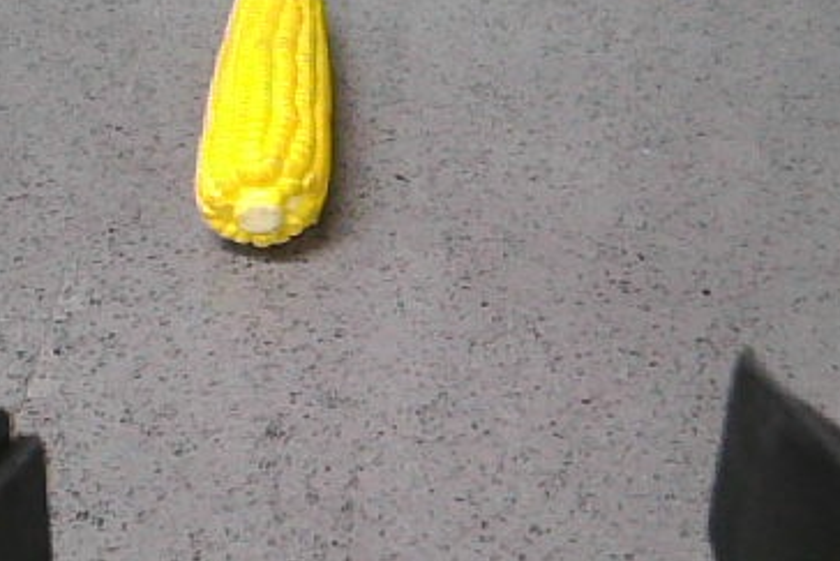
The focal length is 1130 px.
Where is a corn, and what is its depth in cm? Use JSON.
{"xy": [264, 137], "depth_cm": 41.3}
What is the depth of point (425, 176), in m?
0.466
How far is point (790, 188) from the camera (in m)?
0.465
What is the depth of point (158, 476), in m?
0.354
